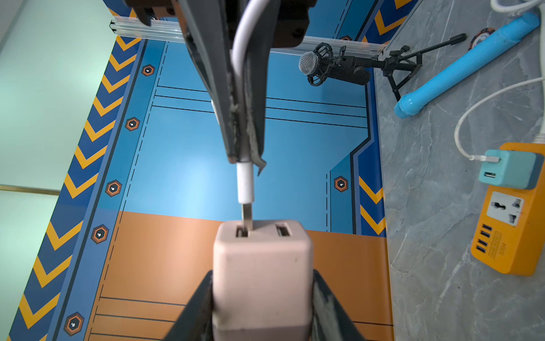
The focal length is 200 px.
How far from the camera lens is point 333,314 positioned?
0.225ft

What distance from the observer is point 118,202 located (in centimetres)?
54.7

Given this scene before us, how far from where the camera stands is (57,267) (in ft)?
1.606

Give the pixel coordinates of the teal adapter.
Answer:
(507, 171)

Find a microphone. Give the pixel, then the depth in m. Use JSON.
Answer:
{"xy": [323, 65], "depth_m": 0.512}

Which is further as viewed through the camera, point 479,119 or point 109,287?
point 109,287

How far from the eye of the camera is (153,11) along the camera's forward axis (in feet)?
0.356

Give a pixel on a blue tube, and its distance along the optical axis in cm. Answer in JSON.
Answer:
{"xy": [468, 62], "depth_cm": 34.4}

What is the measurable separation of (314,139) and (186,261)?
1.657ft

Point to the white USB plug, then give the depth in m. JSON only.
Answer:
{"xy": [245, 182], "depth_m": 0.082}

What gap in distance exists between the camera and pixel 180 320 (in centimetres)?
6.3

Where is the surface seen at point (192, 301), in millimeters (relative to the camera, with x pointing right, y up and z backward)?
(-29, -44, -71)

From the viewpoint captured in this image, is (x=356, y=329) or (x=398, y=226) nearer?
(x=356, y=329)

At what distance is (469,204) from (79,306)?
86.3cm

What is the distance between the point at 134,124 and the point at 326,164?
24.50 inches

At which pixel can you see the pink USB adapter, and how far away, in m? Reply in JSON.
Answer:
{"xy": [263, 257], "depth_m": 0.073}

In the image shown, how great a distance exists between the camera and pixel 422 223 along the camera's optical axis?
440mm

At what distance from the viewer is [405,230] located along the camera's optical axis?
489 millimetres

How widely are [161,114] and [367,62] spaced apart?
1.987 feet

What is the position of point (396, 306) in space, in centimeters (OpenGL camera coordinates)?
(29.8, -30.6, -49.4)

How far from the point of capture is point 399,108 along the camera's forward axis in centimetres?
47.8
